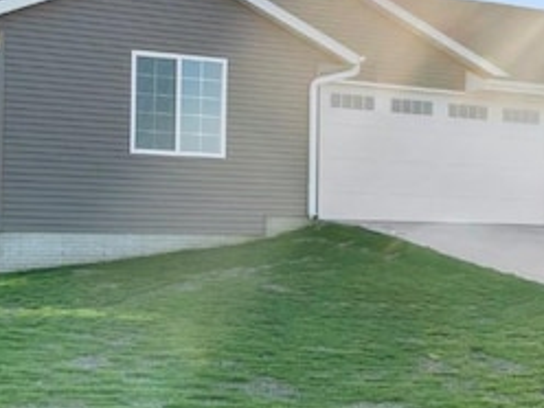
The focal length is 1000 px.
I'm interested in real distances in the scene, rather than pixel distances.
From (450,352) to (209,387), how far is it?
7.63ft

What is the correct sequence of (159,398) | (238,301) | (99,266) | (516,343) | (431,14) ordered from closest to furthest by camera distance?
1. (159,398)
2. (516,343)
3. (238,301)
4. (99,266)
5. (431,14)

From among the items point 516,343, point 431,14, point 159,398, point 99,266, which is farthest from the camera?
point 431,14

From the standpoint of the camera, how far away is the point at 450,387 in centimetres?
695

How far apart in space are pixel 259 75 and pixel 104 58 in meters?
2.39

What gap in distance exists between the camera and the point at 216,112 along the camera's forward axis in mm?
15133

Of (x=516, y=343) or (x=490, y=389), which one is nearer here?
(x=490, y=389)

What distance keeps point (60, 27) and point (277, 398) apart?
902 cm

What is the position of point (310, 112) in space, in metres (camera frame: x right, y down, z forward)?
(0.62, -1.44, 15.81)

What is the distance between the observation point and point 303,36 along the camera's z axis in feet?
50.9

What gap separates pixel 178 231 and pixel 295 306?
4.94 m

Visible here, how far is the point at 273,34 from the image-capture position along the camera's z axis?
50.7 ft

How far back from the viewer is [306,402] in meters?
6.49

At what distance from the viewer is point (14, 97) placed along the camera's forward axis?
14.0 metres

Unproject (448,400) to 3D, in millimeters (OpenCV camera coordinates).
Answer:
(1165, 1293, 6535)

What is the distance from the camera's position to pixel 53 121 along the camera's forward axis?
46.7 ft

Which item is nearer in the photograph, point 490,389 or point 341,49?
point 490,389

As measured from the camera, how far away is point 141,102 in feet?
48.2

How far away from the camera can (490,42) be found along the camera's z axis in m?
20.0

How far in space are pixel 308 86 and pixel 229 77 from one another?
1349mm

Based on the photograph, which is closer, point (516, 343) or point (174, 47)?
point (516, 343)

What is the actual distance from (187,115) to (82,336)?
6719mm

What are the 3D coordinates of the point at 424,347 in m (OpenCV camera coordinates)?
(1.29, 1.21, 8.36)
